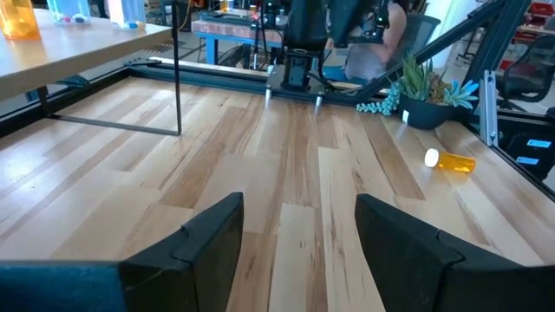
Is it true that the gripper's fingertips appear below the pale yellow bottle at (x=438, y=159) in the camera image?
Yep.

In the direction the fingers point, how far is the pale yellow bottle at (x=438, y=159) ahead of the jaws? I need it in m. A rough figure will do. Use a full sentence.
The fingertips would draw even with the pale yellow bottle at (x=438, y=159) after a forward move of 0.29 m.

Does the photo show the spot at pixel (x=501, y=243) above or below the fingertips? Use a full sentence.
In the photo, the spot at pixel (x=501, y=243) is below the fingertips.

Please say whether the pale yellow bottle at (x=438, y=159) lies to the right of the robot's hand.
Yep

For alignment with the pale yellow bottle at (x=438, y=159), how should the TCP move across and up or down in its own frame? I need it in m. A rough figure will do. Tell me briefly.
It's 0.22 m to the right and 0.09 m down.

